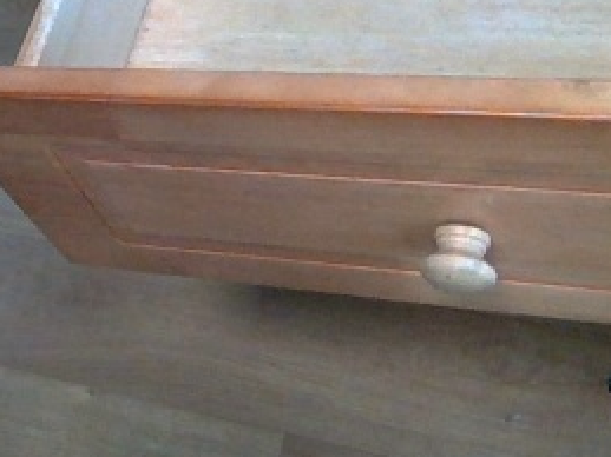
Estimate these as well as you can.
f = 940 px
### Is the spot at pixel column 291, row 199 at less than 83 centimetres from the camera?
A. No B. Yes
B. Yes

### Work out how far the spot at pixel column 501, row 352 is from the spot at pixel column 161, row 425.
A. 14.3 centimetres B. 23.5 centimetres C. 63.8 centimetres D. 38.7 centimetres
B. 23.5 centimetres

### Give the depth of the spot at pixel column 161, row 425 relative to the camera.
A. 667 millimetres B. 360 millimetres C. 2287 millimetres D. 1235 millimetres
A. 667 millimetres

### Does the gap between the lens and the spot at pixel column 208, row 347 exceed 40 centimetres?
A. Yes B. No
A. Yes

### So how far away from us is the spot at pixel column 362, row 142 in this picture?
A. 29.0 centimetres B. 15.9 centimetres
A. 29.0 centimetres

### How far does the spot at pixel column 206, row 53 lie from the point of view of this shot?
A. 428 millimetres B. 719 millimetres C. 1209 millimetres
A. 428 millimetres

